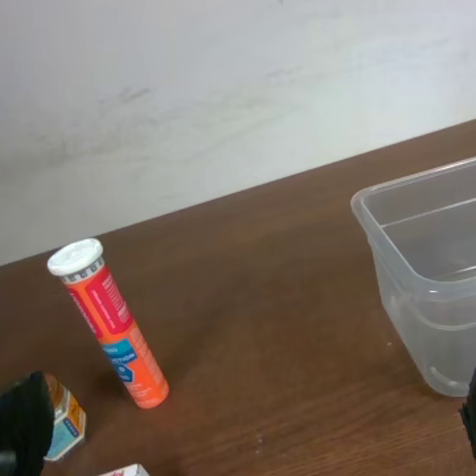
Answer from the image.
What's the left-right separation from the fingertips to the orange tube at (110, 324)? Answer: 9.9 cm left
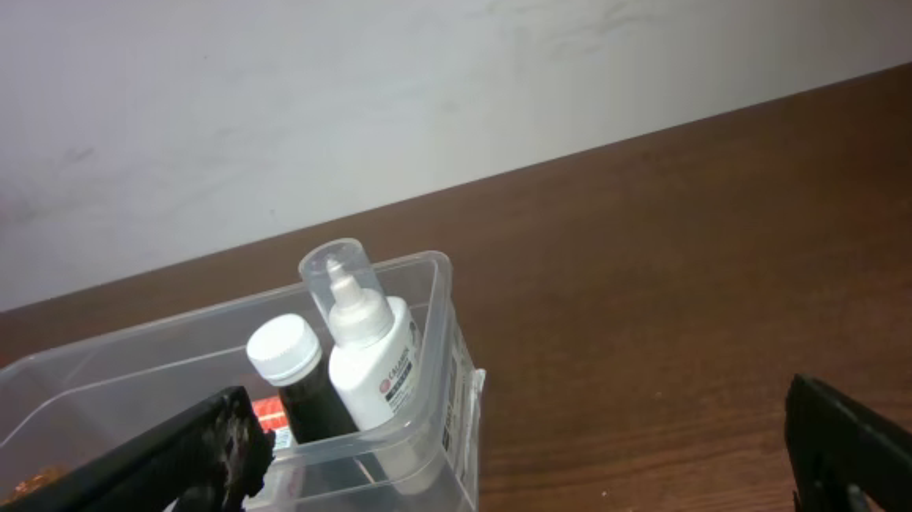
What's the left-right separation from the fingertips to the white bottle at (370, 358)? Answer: 6.0 cm left
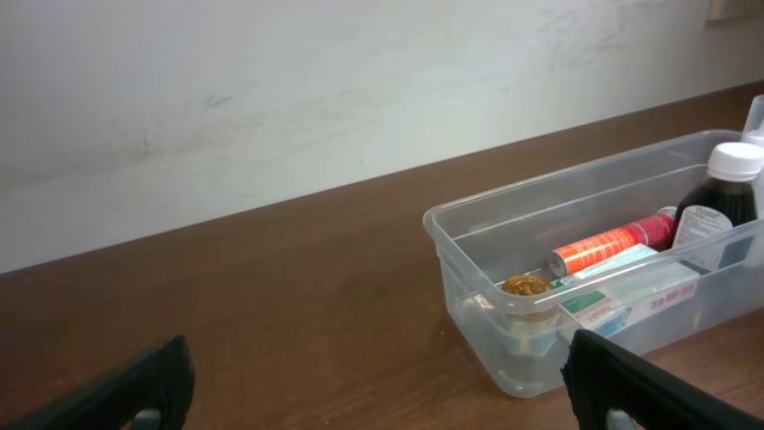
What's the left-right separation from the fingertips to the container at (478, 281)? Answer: 6.0 cm right
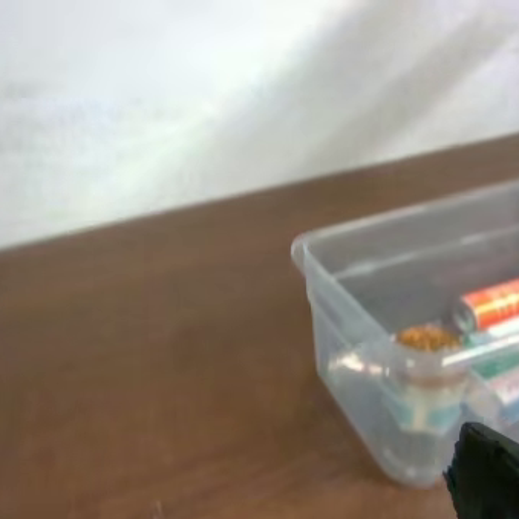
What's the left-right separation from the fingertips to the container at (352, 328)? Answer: 6.7 cm right
